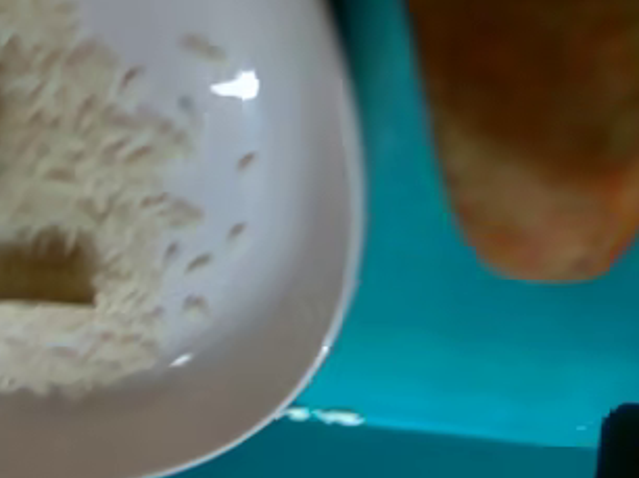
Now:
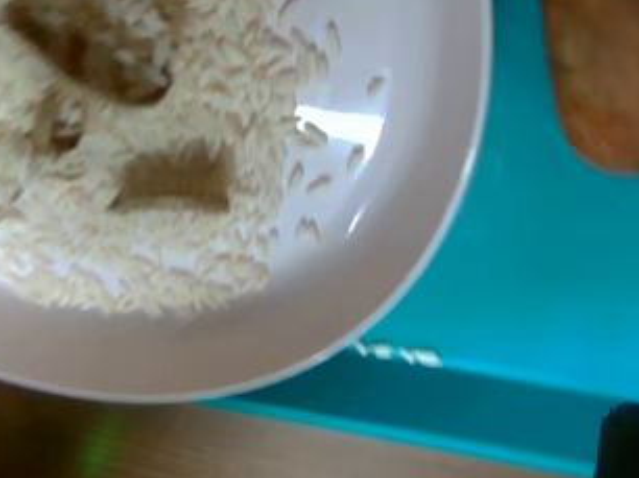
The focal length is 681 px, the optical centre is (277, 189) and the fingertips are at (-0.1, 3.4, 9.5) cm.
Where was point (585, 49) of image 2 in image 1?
[475, 162]
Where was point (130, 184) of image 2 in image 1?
out of view
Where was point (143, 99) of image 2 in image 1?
out of view
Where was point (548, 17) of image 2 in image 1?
[431, 109]
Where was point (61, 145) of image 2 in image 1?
out of view
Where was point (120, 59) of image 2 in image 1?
out of view
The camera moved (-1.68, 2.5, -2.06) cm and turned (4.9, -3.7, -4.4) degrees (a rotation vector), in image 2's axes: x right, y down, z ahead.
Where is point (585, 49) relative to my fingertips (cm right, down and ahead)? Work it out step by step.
Same point in image 1: (475, 162)
Lens distortion: small
With the camera's turn undone = (475, 162) rotated by (-4.9, 3.7, 4.4) degrees = (523, 238)
Disparity in y = 238 - 49 = 189 px
Pixels from centre = 238 - 189 = 49 px
Depth = (focal length × move down - pixels from centre × move ahead) / disparity = (681 × 2.5 - 49 × (-2.06)) / 189 = (1702.5 - (-100.94)) / 189 = 1803.44 / 189 = 9.5 cm
Right of the camera = (x - centre x) × depth / focal length = (585 - 277) × 9.5 / 681 = 4.3 cm
Down from the camera = (y - centre y) × depth / focal length = (49 - 189) × 9.5 / 681 = -2.0 cm
From the fingertips = (right, down, depth) - fingertips = (4.3, -2.0, 9.5) - (-0.1, 3.4, 9.5) = (4.4, -5.4, 0.0) cm
Would the fingertips close on that exact spot? no
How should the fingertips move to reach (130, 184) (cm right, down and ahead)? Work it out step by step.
Same point in image 1: out of view, so can't triangulate
Depth ≈ 14.9 cm
Right of the camera = (x - centre x) × depth / focal length = (130 - 277) × 14.9 / 681 = -3.2 cm
Down from the camera = (y - centre y) × depth / focal length = (184 - 189) × 14.9 / 681 = -0.1 cm
From the fingertips = (right, down, depth) - fingertips = (-3.2, -0.1, 14.9) - (-0.1, 3.4, 9.5) = (-3.1, -3.5, 5.4) cm
Would the fingertips close on that exact spot? no
